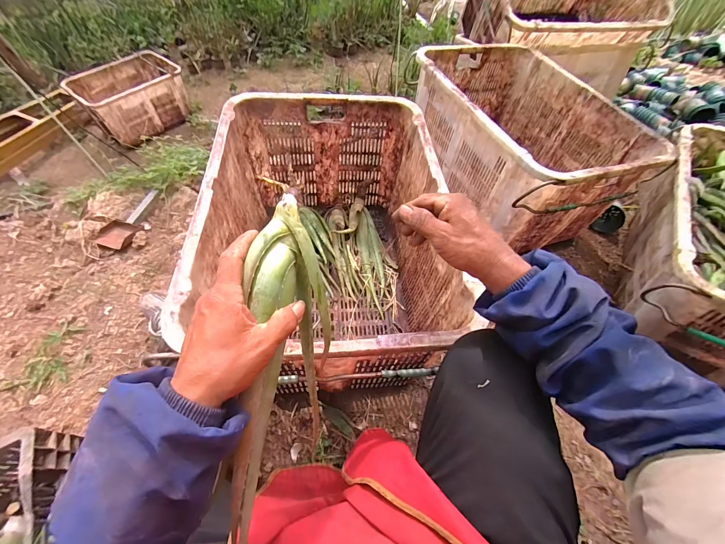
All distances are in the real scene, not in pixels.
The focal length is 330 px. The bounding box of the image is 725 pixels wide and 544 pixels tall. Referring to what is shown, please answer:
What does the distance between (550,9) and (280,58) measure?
1719 millimetres

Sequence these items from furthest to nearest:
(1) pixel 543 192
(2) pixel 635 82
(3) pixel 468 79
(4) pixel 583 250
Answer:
(2) pixel 635 82 > (3) pixel 468 79 > (4) pixel 583 250 > (1) pixel 543 192

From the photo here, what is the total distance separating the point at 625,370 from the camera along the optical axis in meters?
0.30

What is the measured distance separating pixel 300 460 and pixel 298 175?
678 mm

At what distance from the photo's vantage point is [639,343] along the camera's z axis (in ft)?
0.99

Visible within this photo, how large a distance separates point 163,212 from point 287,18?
2.06m

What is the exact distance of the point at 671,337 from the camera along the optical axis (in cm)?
65.1

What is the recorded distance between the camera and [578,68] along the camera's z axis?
1.06m

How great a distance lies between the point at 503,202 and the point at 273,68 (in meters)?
2.15

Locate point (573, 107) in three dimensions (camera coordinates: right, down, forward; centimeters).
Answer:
(58.0, -45.3, 89.5)

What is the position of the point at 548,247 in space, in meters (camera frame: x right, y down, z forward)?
(0.553, -0.073, 0.967)

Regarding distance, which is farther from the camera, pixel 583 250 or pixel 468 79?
pixel 468 79

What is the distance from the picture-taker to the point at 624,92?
136.0 centimetres

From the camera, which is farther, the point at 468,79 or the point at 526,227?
the point at 468,79

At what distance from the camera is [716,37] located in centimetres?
140.0

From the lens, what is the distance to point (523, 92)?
39.73 inches

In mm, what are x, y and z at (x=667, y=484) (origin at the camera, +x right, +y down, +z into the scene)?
(272, 189, 290)

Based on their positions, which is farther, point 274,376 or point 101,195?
point 101,195

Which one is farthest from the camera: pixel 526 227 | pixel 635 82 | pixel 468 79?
pixel 635 82

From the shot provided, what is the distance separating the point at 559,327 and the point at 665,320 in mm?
519

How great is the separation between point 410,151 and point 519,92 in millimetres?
538

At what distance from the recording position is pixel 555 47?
1.02 meters

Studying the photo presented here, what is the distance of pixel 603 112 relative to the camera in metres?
0.83
